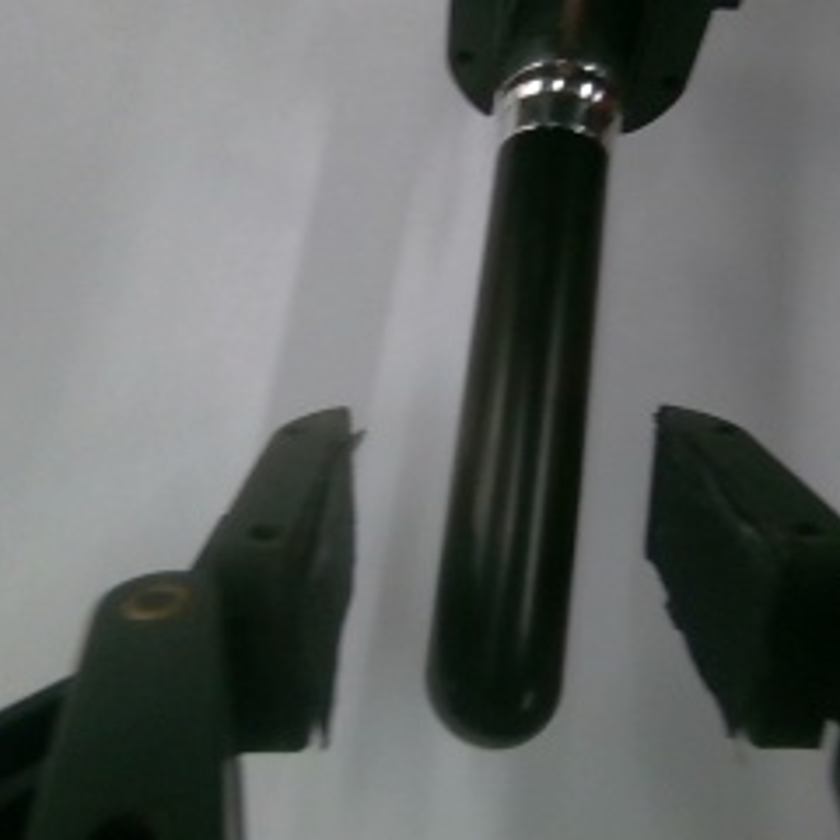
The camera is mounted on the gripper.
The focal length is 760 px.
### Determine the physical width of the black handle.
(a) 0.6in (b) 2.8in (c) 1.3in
a

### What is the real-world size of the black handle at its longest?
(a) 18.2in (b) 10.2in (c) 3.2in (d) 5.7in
c

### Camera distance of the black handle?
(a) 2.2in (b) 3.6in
b

